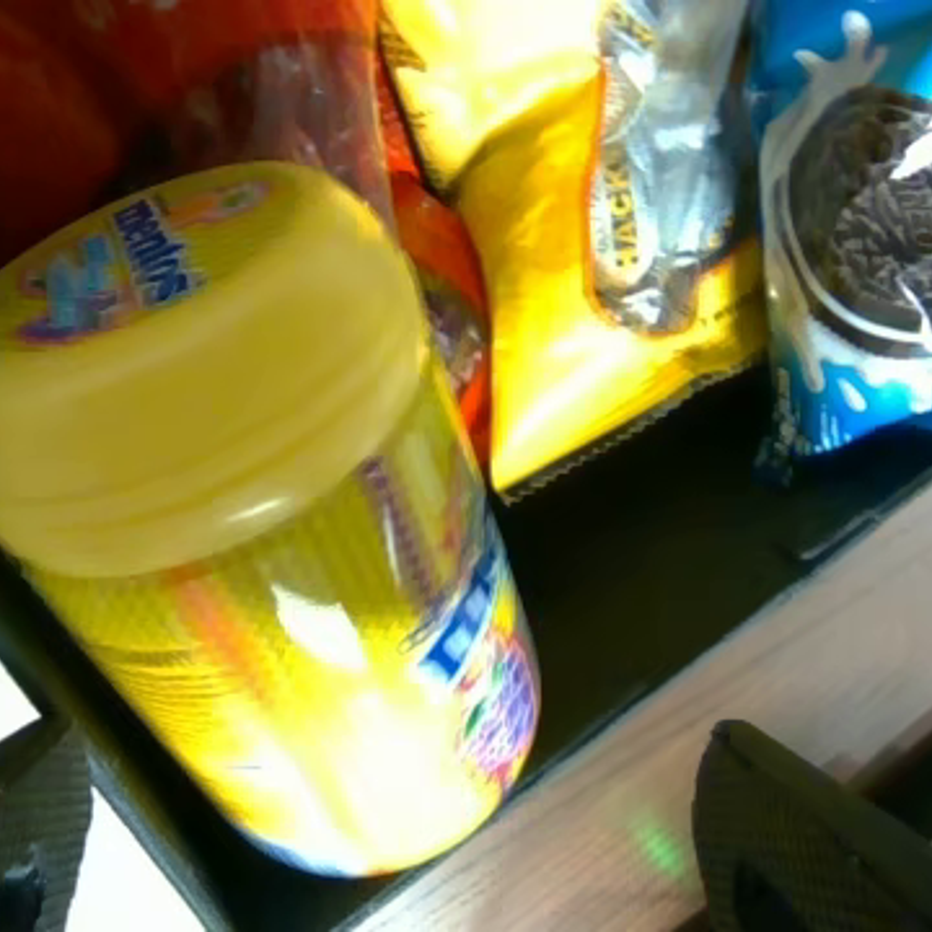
Q: Please find the distance between the blue packet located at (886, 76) and the gripper's fingertips.
1: 0.124 m
2: 1.046 m
3: 0.252 m
4: 0.514 m
A: 1
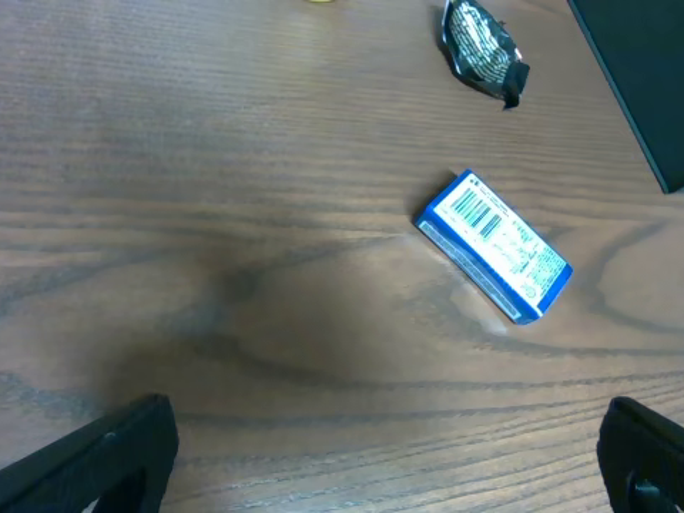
Q: Please find the distance between the small blue box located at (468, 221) and the gripper's fingertips.
1: 0.285 m
2: 0.146 m
A: 2
